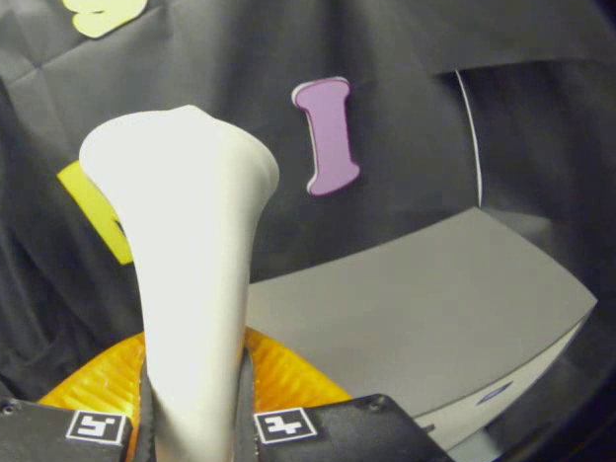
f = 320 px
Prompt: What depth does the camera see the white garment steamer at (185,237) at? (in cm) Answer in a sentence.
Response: Relative to the camera, the white garment steamer at (185,237) sits at a depth of 10.9 cm.

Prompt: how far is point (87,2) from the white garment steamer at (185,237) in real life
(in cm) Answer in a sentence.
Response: The estimated distance from point (87,2) to the white garment steamer at (185,237) is 85.0 cm.

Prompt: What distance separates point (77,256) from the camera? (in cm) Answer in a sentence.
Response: Along the camera's viewing axis, point (77,256) is 28.8 cm out.

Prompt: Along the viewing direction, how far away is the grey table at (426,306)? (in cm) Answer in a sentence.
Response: The z-distance from the camera to the grey table at (426,306) is 34.7 cm.

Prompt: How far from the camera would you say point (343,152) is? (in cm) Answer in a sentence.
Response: The depth at point (343,152) is 74.5 cm.

